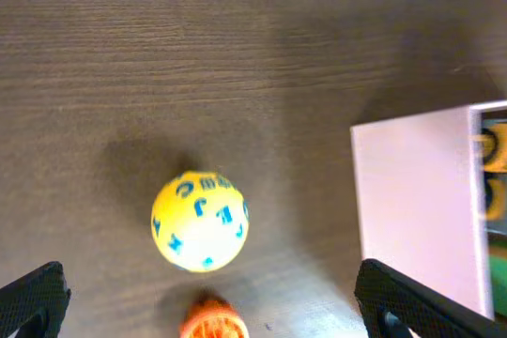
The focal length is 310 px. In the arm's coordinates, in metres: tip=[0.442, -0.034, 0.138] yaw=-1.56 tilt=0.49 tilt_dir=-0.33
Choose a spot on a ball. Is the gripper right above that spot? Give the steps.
Ball: pixel (200, 216)
Where the gripper would land: (189, 226)
Gap right in the picture ≈ 0.006 m
Gap up in the picture ≈ 0.006 m
Picture right, in the arm's axes = (cos(yaw), sin(yaw)) = (cos(-1.56), sin(-1.56)) = (0.011, -1.000)
Picture up, in the arm's axes = (-sin(yaw), cos(yaw)) = (1.000, 0.011)
Move = gap right * picture right + gap up * picture up = 0.006 * (0.011, -1.000) + 0.006 * (1.000, 0.011) = (0.006, -0.006) m
Target = tip + move = (0.442, -0.034) + (0.006, -0.006) = (0.448, -0.040) m
Distance to move = sqrt(0.006^2 + (-0.006)^2) = 0.008 m
Lined up (within 0.02 m)? 0.008 < 0.02, so yes
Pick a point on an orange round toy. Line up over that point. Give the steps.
Orange round toy: pixel (215, 322)
Where the gripper would land: (189, 226)
Gap right in the picture ≈ 0.023 m
Gap up in the picture ≈ -0.080 m
Picture right, in the arm's axes = (cos(yaw), sin(yaw)) = (cos(-1.56), sin(-1.56)) = (0.011, -1.000)
Picture up, in the arm's axes = (-sin(yaw), cos(yaw)) = (1.000, 0.011)
Move = gap right * picture right + gap up * picture up = 0.023 * (0.011, -1.000) + (-0.080) * (1.000, 0.011) = (-0.080, -0.024) m
Target = tip + move = (0.442, -0.034) + (-0.080, -0.024) = (0.362, -0.058) m
Distance to move = sqrt((-0.080)^2 + (-0.024)^2) = 0.084 m
Already lined up (within 0.02 m)? 0.084 >= 0.02, so no
